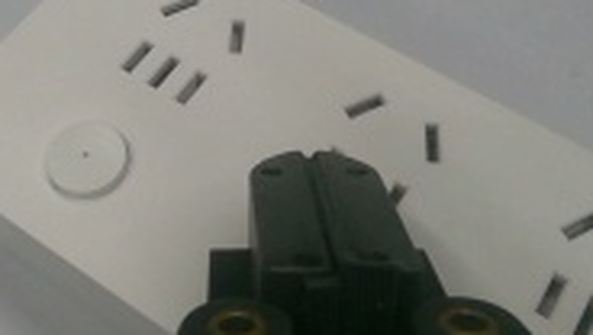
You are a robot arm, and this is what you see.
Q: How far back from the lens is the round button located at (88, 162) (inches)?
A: Somewhere near 4.7 inches.
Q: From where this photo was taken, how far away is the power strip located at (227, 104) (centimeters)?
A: The depth is 12.7 centimeters.
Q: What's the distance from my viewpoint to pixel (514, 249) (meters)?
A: 0.118 meters or so.
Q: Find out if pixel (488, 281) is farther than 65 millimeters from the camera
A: yep
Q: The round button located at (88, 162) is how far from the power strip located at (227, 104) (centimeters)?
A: About 2.7 centimeters, straight-line.
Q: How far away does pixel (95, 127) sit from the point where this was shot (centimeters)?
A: It's roughly 12.2 centimeters from the lens.
